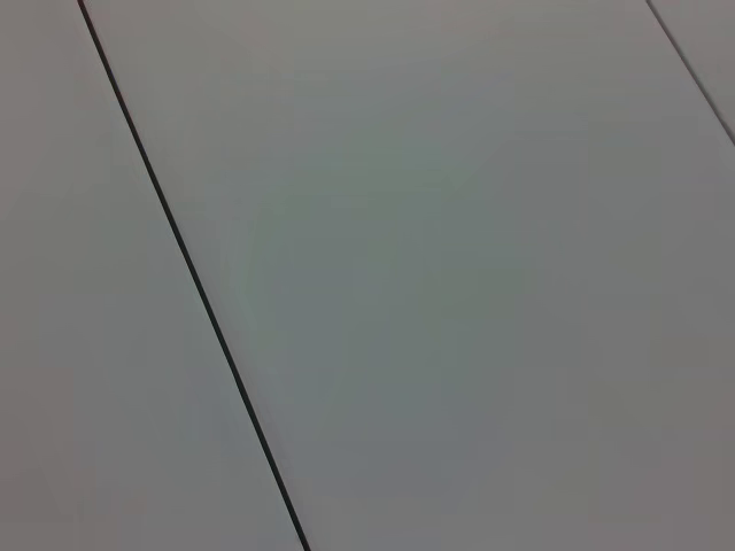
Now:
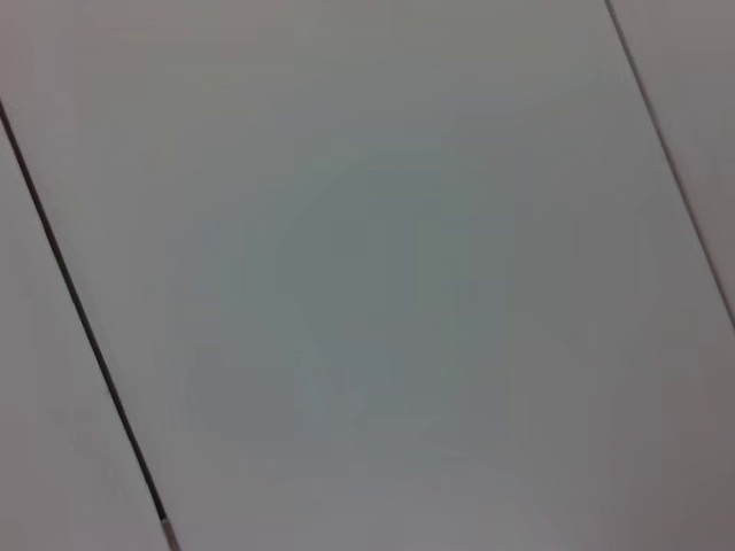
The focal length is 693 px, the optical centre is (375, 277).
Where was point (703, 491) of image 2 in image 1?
out of view
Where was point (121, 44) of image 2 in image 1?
[290, 220]
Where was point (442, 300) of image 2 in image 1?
[595, 426]
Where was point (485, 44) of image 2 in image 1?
[608, 178]
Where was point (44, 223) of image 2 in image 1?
[234, 379]
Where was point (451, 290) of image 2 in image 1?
[604, 416]
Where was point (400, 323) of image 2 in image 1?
[555, 452]
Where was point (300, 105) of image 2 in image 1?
[442, 253]
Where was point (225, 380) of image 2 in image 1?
[395, 516]
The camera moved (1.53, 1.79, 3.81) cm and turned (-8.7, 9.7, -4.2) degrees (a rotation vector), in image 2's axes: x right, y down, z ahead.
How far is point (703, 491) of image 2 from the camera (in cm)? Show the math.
Match in image 1: out of view, so can't triangulate
Estimated depth ~ 45.2 cm
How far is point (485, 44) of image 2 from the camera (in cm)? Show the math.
Match in image 1: (608, 178)
Lens distortion: small
Corrected for the turn = (608, 178) rotated by (8.7, -9.7, 4.2) degrees = (499, 87)
Parallax in y = 87 - 44 = 43 px
Pixels from centre = 87 - 277 = -190 px
Depth = (focal length * move down - pixels from centre * move ahead) / parallax = (693 * 1.79 - (-190) * 3.81) / 43 = (1240.47 - (-723.9)) / 43 = 1964.37 / 43 = 45.7 cm
